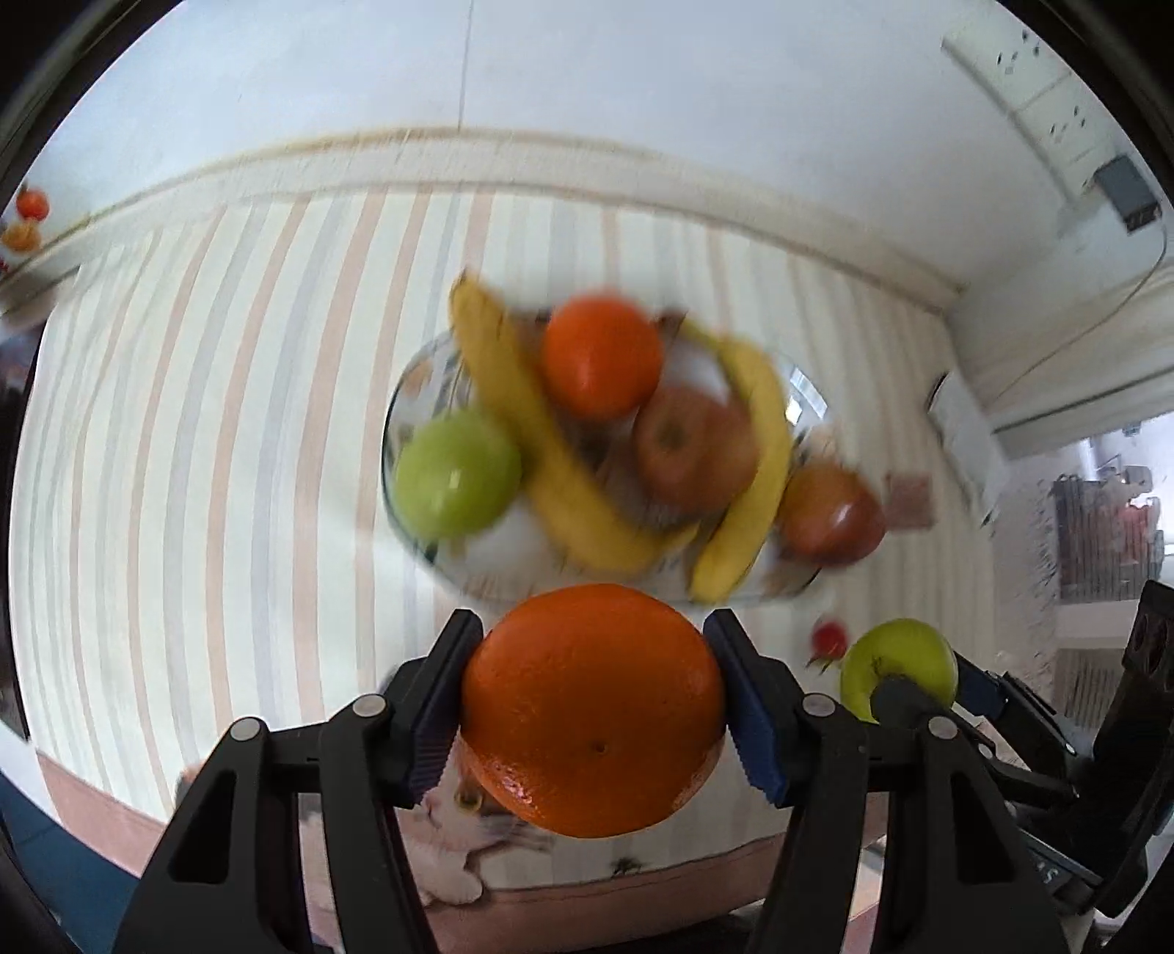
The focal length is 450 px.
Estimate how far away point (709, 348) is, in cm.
24.4
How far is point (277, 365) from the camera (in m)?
0.217
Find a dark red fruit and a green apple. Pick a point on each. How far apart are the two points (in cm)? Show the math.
Dark red fruit: pixel (833, 514), depth ≈ 20.6 cm
Green apple: pixel (456, 470), depth ≈ 17.2 cm
Offset in the image plane ≈ 17.8 cm
Depth offset = 20.6 - 17.2 = 3.4 cm
Distance = √(offset in the image plane² + depth offset²) = √(17.8² + 3.4²) = 18.1 cm
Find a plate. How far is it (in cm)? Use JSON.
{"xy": [412, 411], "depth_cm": 21.3}
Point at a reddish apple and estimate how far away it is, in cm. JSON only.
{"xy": [694, 448], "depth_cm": 19.3}
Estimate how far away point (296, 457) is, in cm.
21.4
